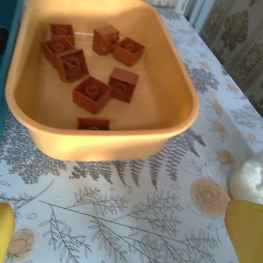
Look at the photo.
Q1. Does the hand's line of travel pass the orange tray seen at (105, 139) at a distance of 0.02 meters or less?
a. No
b. Yes
A1. b

Q2. Project the fingertip-to-orange tray seen at (105, 139) vector onto the approach axis: how long is it?
a. 0.181 meters
b. 0.071 meters
c. 0.114 meters
A2. b

